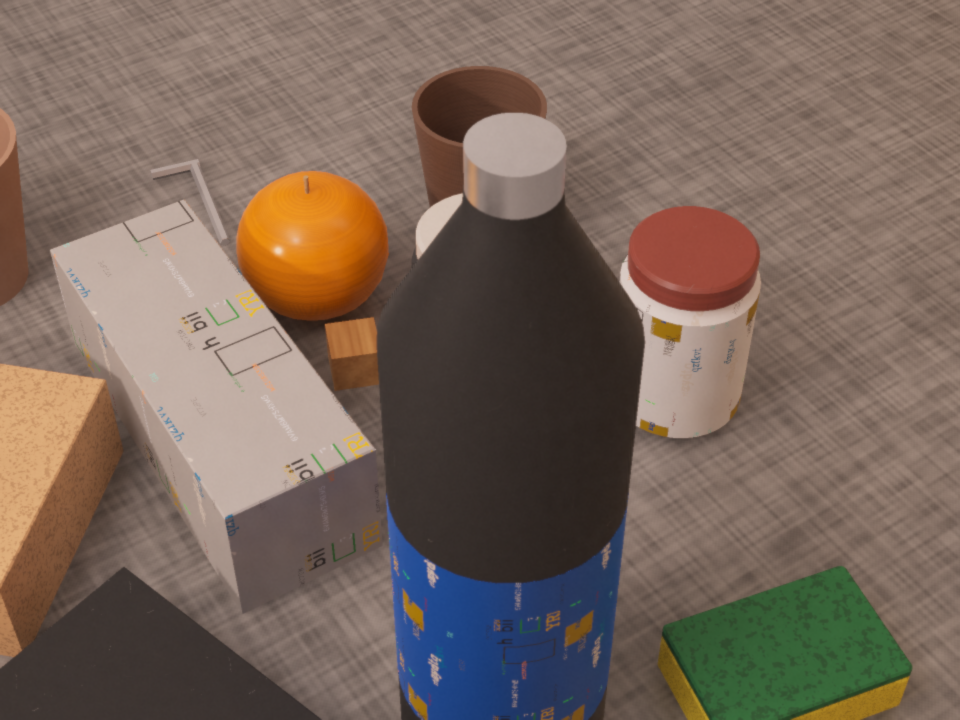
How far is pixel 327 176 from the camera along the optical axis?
819mm

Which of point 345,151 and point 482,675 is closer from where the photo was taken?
point 482,675

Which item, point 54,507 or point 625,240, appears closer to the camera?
point 54,507

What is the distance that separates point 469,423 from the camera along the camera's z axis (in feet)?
1.577

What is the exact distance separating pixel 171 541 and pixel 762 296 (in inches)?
13.63

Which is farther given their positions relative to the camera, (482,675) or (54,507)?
(54,507)

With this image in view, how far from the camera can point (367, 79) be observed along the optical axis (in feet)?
3.272

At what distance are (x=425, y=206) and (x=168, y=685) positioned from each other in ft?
1.182

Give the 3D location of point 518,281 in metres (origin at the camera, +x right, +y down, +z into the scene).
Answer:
(0.011, -0.023, 0.465)

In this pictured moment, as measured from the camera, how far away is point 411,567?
55.7cm

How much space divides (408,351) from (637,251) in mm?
262

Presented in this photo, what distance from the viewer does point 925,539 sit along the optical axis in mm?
743

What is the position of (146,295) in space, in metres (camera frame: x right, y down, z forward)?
(-0.162, -0.031, 0.756)

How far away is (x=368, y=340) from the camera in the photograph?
80.1 cm

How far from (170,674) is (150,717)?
21mm

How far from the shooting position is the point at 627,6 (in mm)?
1055

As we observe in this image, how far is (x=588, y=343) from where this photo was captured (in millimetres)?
479
